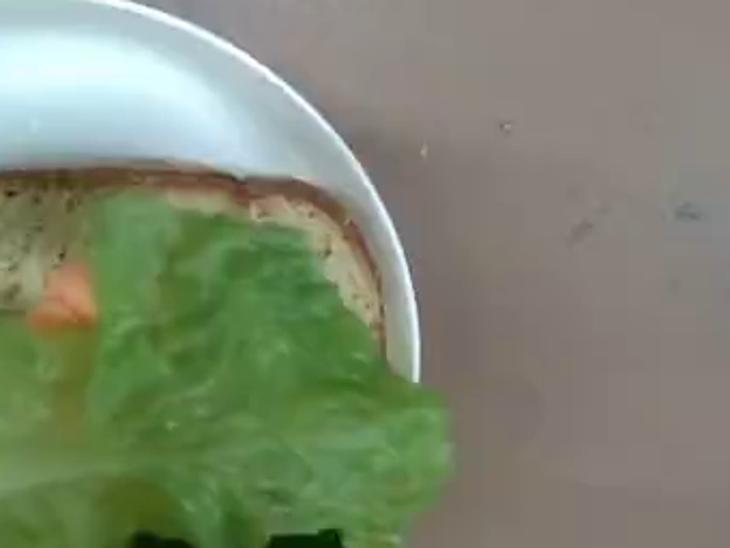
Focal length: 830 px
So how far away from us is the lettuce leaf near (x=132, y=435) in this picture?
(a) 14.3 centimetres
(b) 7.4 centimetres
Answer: a
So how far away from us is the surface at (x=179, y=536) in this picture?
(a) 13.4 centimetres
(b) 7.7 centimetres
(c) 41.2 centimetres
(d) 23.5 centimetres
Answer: a
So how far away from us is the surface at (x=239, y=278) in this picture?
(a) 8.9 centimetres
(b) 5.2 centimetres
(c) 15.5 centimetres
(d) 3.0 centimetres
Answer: c
